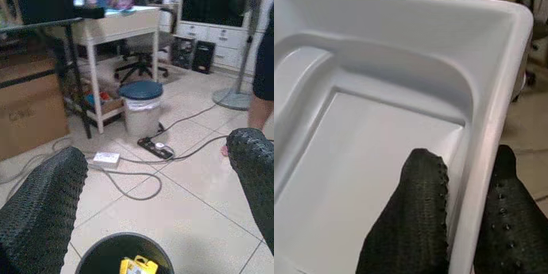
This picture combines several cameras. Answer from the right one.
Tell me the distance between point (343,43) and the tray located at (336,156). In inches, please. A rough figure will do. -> 2 in
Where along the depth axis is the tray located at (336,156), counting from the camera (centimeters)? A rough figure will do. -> 14 cm
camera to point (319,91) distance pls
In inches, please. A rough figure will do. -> 6 in
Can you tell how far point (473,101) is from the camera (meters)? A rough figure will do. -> 0.12 m
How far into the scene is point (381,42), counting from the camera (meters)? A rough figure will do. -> 0.13 m
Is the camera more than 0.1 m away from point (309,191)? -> yes
